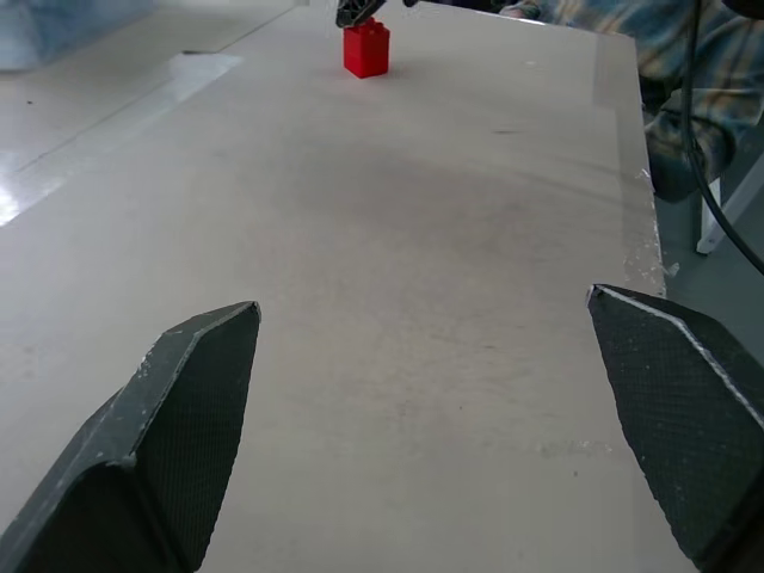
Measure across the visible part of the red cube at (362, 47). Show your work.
Actual size: about 3.7 cm
Edge pixels: (344, 47), (388, 47)
Size in the image = 388 - 344 = 44 px
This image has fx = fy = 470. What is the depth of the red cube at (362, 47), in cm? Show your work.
Distance = focal length * actual size / size in the image = 470 * 3.7 / 44 = 39.5 cm
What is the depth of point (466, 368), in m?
0.193
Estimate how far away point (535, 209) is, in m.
0.280
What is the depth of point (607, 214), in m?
0.282
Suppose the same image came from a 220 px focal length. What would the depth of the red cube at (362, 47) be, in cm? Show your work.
Distance = focal length * actual size / size in the image = 220 * 3.7 / 44 = 18.5 cm
